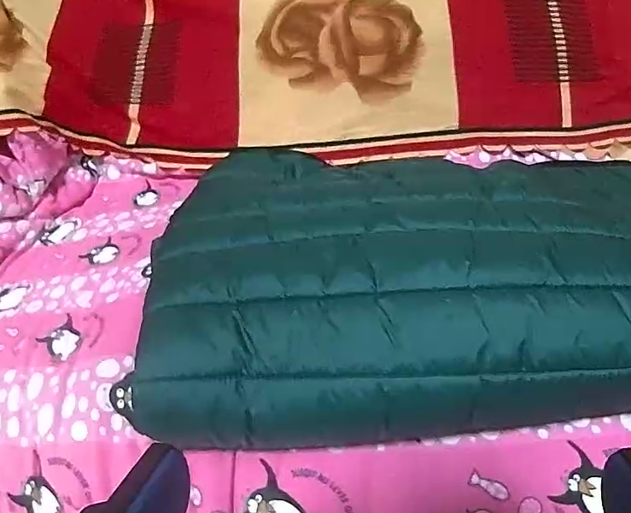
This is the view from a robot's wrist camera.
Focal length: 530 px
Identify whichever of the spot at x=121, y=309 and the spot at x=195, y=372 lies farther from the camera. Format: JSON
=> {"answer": "spot at x=121, y=309"}
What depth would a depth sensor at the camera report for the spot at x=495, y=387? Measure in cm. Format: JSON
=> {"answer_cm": 25.9}
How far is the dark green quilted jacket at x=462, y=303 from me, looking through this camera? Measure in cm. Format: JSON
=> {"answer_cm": 27.2}
